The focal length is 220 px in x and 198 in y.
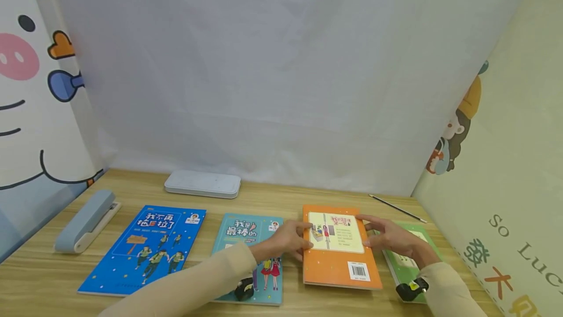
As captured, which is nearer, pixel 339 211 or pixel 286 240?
pixel 286 240

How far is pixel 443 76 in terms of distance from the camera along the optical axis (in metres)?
0.596

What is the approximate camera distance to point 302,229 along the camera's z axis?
546 millimetres

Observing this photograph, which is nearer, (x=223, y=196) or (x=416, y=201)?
(x=223, y=196)

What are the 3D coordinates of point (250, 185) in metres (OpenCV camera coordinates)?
(-0.111, 0.093, 0.721)

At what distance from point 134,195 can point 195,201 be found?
0.538 feet

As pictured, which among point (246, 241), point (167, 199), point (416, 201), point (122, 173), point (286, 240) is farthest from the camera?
point (416, 201)

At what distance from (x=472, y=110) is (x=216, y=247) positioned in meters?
0.759

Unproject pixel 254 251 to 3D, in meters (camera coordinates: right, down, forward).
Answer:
(-0.055, 0.182, 0.401)

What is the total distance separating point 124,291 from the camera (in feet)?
1.278

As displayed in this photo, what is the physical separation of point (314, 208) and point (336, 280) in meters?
0.217

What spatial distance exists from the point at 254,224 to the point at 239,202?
0.100m

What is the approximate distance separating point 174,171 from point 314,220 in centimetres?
44.6

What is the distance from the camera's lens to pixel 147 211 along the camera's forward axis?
558mm

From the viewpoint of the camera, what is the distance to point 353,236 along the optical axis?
0.537 m

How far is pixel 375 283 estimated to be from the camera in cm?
44.7

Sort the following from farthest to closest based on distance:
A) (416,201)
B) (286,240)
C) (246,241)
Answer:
1. (416,201)
2. (246,241)
3. (286,240)

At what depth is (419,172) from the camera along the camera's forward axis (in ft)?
2.449

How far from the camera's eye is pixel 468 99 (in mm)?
615

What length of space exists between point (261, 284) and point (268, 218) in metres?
0.182

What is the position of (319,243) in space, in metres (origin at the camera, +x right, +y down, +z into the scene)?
(0.079, 0.214, 0.513)

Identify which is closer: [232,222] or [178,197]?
[232,222]

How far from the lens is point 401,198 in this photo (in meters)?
0.777
